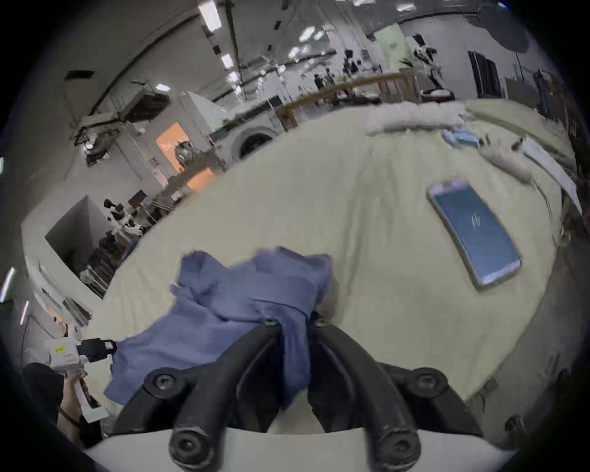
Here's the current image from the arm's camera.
which farther the spot at 165,108 or the spot at 334,163: spot at 165,108
Euclidean the spot at 397,339–the spot at 241,240 (mm): 300
distance camera to the spot at 141,232 (mm): 2871
range delta the spot at 241,240 minus the spot at 397,339 (mm): 209
